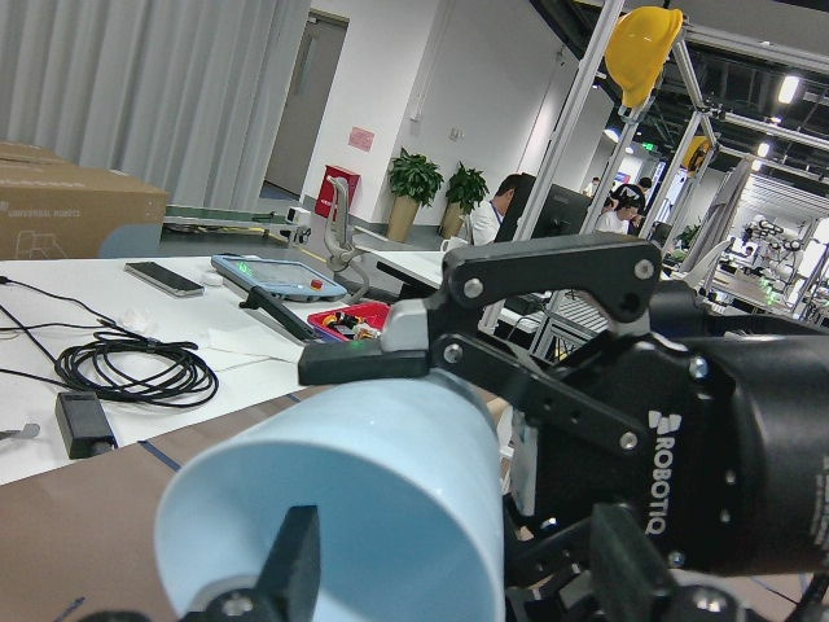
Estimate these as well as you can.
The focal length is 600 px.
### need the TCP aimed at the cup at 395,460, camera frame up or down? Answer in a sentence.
Camera frame says up.

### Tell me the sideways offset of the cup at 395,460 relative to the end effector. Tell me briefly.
Close to 1.7 cm left.

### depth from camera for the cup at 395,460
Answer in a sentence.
Its depth is about 12.0 cm.

